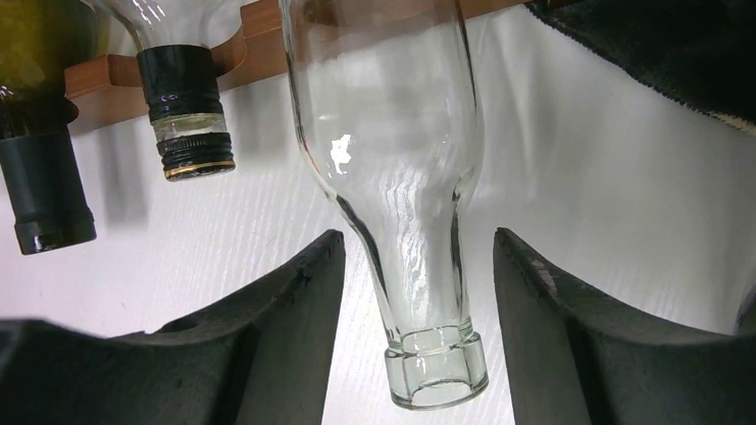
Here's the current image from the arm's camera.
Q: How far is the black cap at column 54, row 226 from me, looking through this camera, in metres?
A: 0.206 m.
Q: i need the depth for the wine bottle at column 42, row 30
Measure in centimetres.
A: 20.6 cm.
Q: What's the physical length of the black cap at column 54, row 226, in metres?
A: 0.054 m.
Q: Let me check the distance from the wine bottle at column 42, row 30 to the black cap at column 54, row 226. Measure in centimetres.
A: 9.3 cm.
